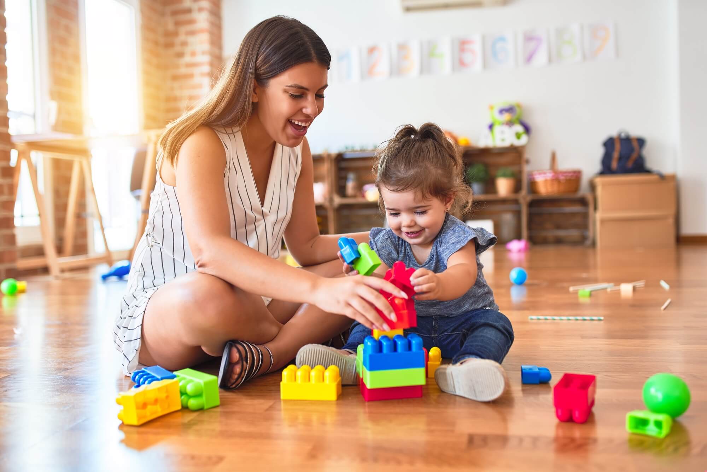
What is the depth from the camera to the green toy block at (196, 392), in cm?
99.6
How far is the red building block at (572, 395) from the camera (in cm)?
88.1
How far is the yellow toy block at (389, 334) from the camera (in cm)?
102.4
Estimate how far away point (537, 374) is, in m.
1.095
